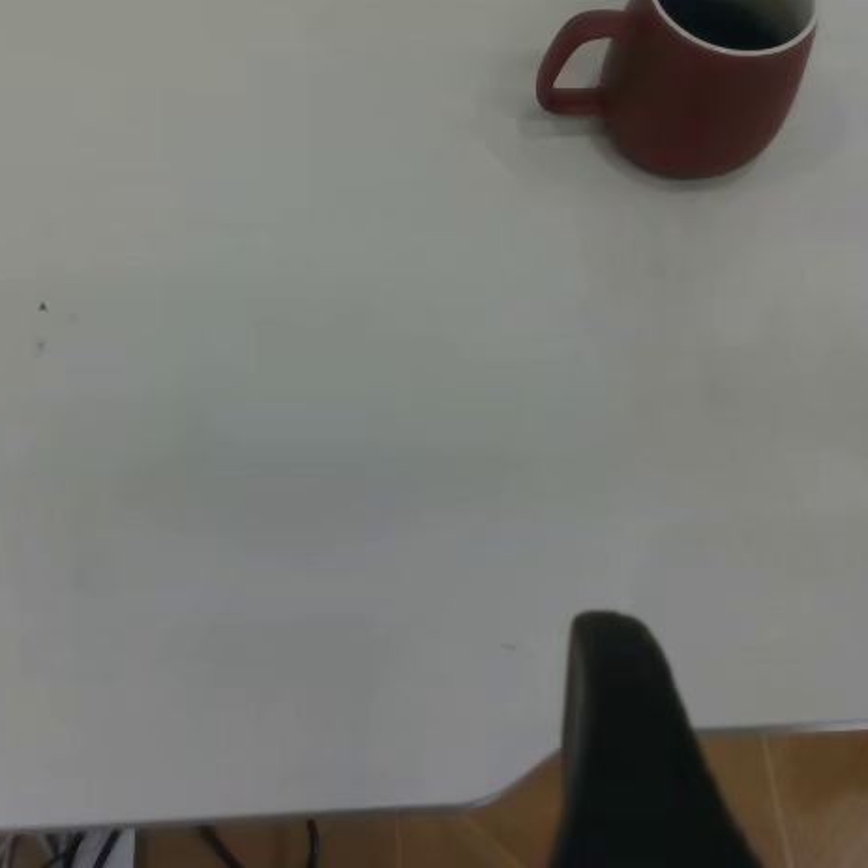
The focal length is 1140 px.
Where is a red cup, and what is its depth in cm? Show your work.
Position in the image: (692, 107)
Edges: (538, 73), (801, 73)
Apparent size = 801 - 538 = 263 px
True size ≈ 12.3 cm
Depth = focal length × true size / apparent size = 1140 × 12.3 / 263 = 53.3 cm
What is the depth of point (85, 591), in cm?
48.5
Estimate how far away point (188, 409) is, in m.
0.52
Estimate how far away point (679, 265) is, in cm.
56.5
